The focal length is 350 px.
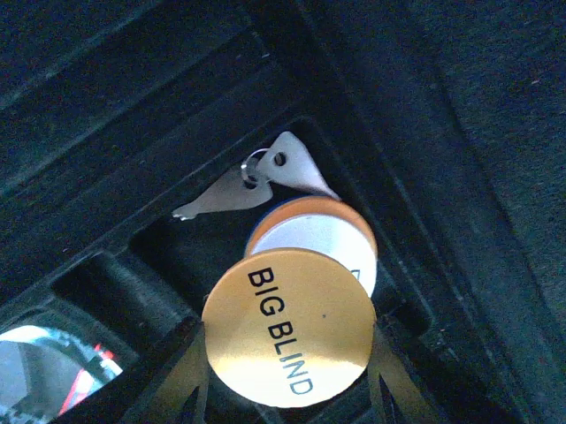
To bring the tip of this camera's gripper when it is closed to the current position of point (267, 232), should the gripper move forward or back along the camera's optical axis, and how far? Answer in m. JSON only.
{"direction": "forward", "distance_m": 0.022}

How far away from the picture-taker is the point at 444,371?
0.201ft

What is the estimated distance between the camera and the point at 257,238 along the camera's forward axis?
0.12m

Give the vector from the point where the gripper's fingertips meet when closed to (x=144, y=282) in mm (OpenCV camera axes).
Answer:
(-46, -11, 17)

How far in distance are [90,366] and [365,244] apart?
10.2cm

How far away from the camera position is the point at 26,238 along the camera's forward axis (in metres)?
0.11

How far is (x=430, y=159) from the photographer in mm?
102

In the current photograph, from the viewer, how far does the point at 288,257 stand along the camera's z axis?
0.09 m

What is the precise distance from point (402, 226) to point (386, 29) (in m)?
0.06

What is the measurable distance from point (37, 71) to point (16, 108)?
0.049 ft

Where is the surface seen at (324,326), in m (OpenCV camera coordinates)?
(0.011, 0.031, 0.092)

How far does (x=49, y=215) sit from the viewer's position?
11.3 centimetres

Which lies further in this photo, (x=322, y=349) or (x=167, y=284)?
(x=167, y=284)

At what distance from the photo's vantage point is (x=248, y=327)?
93 millimetres

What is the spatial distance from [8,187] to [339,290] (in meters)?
0.11

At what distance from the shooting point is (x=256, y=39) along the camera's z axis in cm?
11.6

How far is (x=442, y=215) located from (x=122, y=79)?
10.9 cm

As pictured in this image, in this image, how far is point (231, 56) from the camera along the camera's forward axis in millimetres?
116

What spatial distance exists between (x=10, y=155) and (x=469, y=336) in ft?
0.55

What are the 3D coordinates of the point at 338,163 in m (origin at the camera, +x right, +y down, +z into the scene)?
(0.018, -0.016, 0.114)

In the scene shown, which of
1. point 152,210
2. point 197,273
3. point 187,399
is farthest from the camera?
point 197,273

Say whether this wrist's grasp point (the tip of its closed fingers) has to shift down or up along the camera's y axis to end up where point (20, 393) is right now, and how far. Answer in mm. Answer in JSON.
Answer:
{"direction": "down", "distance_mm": 26}

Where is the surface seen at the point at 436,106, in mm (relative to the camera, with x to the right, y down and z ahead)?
(43, -30, 98)

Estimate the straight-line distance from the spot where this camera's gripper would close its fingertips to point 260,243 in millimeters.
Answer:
33

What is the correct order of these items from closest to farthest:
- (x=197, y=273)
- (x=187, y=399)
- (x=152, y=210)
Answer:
1. (x=187, y=399)
2. (x=152, y=210)
3. (x=197, y=273)

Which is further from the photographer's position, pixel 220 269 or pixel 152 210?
pixel 220 269
